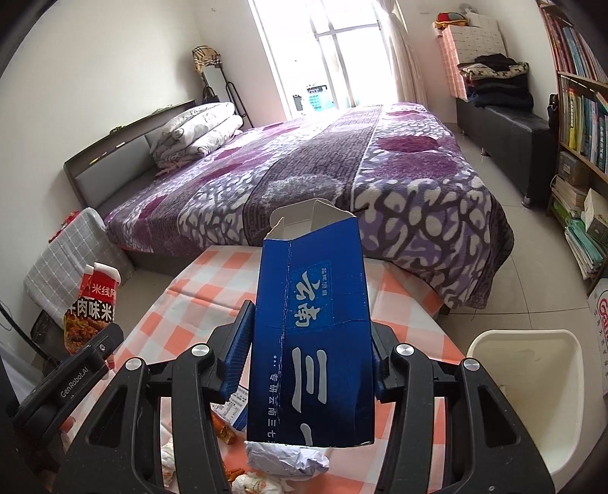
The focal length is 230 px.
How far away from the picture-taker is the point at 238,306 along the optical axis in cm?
38.2

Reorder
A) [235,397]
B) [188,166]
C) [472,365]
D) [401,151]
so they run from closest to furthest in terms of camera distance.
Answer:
[472,365] < [235,397] < [401,151] < [188,166]

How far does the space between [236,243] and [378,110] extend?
117.4cm

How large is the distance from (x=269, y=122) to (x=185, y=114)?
3.881 feet

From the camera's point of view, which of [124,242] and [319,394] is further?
[124,242]

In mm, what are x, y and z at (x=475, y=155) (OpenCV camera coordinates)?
(1203, -654, 1229)

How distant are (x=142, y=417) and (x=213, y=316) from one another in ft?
1.185

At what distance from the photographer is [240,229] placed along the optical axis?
1.806 feet

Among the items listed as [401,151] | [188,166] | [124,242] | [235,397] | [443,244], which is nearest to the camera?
[235,397]

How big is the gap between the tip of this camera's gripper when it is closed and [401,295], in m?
0.258

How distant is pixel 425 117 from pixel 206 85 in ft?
7.246

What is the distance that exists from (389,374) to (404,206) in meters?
0.367

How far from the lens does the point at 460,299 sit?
13.70 inches

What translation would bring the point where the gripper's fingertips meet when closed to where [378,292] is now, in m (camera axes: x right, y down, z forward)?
(0.114, 0.033, 0.219)

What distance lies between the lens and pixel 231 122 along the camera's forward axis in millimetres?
1690

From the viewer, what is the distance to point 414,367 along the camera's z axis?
0.212 feet

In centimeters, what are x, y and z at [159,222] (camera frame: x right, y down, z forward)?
(-52.1, -9.3, 72.3)

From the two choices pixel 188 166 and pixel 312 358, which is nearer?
pixel 312 358

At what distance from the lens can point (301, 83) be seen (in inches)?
82.15

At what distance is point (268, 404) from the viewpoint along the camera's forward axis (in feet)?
0.256

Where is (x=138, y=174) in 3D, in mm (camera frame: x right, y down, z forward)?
(-1320, -588, 1457)

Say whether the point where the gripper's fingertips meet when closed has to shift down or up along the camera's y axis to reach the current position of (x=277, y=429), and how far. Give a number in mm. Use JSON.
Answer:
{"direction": "down", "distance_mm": 35}

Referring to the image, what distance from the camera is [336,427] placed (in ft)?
0.218

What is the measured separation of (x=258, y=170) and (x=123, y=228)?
2.655 ft

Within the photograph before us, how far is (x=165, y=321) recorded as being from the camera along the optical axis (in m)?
0.401

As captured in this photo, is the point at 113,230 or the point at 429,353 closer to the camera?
the point at 429,353

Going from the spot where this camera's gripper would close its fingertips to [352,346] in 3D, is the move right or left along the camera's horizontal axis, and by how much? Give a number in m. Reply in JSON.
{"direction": "right", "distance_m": 0.017}
